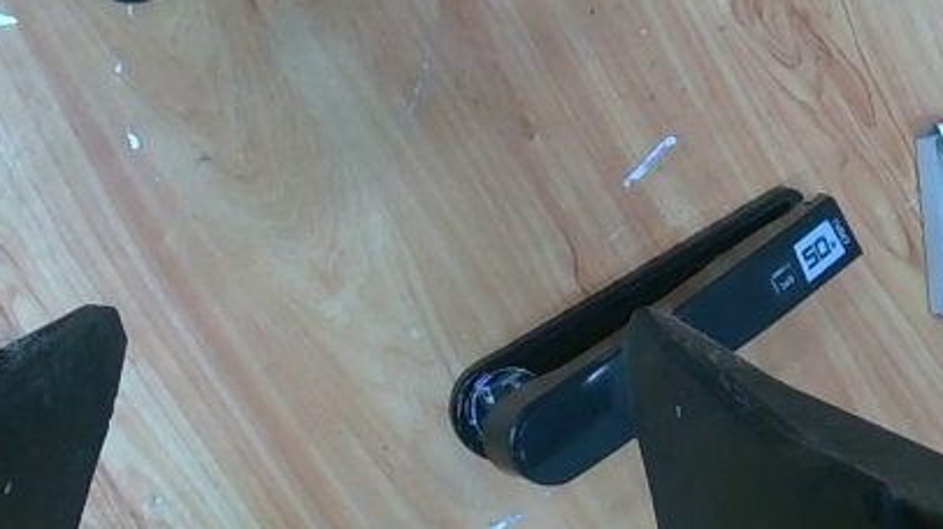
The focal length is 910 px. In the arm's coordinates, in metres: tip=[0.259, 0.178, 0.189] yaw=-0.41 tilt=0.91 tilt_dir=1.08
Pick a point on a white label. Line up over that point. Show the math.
White label: at (821, 247)
Going straight down, the gripper lands at: (335, 286)
Error right in the picture ≈ 0.162 m
Error up in the picture ≈ 0.015 m
Picture right, in the arm's axes = (cos(yaw), sin(yaw)) = (cos(-0.41), sin(-0.41)) = (0.917, -0.399)
Picture up, in the arm's axes = (-sin(yaw), cos(yaw)) = (0.399, 0.917)
Move = error right × picture right + error up × picture up = 0.162 × (0.917, -0.399) + 0.015 × (0.399, 0.917) = (0.155, -0.051) m
New position = tip + move = (0.259, 0.178) + (0.155, -0.051) = (0.414, 0.127) m
Length of the move = √(0.155² + (-0.051)²) = 0.163 m
Lined up already (within 0.02 m)? 0.163 ≥ 0.02, so no
